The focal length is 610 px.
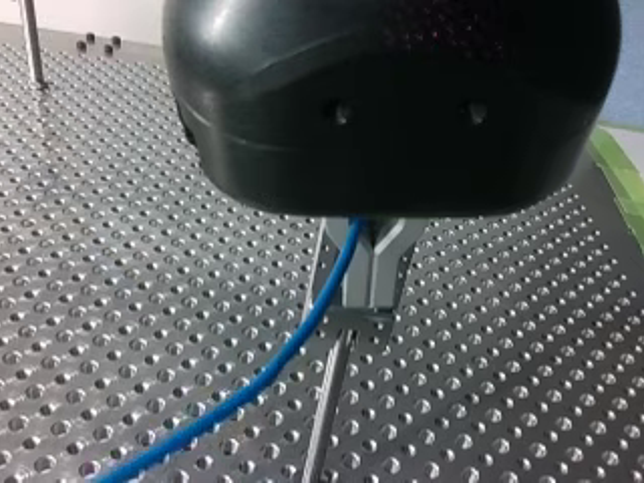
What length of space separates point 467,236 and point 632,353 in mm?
145

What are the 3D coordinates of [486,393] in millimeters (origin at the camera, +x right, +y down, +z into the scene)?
(94, 87, 348)

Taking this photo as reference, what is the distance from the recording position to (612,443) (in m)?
0.33

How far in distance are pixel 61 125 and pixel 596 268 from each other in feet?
1.50

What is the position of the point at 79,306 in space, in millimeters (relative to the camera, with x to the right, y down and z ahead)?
(-142, 39, 360)

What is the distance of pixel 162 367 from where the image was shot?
330 millimetres

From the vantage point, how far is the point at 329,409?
0.24m

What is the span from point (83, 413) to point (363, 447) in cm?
14.0

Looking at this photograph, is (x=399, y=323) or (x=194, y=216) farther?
(x=194, y=216)

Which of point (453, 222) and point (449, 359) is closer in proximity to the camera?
point (449, 359)

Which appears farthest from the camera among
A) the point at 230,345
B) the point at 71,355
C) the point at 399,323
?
the point at 399,323

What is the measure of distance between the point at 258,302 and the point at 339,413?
0.10 m

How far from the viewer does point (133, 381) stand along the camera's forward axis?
320mm

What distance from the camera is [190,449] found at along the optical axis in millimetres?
296

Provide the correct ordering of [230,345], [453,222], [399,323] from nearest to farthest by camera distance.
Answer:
[230,345] < [399,323] < [453,222]

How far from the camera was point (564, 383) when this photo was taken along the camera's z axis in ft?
1.20

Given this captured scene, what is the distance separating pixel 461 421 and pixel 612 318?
164 millimetres

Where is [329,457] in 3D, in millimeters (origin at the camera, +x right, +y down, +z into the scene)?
(3, 107, 298)

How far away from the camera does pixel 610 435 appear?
0.34 meters

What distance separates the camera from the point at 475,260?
0.46 metres

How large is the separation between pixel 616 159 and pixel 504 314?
1.108ft

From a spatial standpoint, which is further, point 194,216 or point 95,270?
point 194,216

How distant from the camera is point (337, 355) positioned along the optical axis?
0.22 metres
